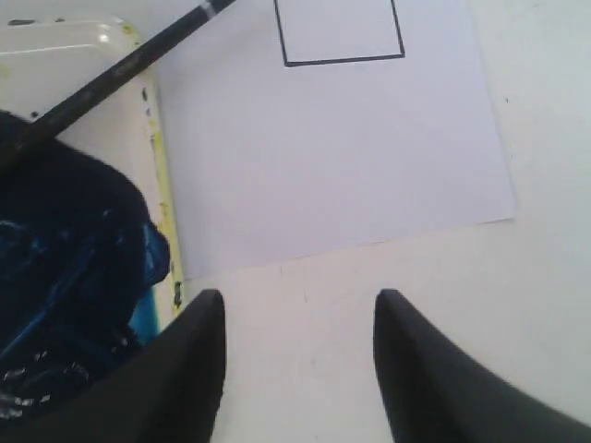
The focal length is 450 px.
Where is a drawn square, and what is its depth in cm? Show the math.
Pixel: (320, 31)
Edge pixels: (280, 34), (399, 24)
Span in the image = √((399 - 280)² + (34 - 24)²) = 119 px
True span ≈ 8.4 cm
Distance = focal length × true span / span in the image = 450 × 8.4 / 119 = 31.8 cm
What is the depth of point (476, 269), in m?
0.286
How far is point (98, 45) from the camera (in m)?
0.267
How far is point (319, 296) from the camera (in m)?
0.267
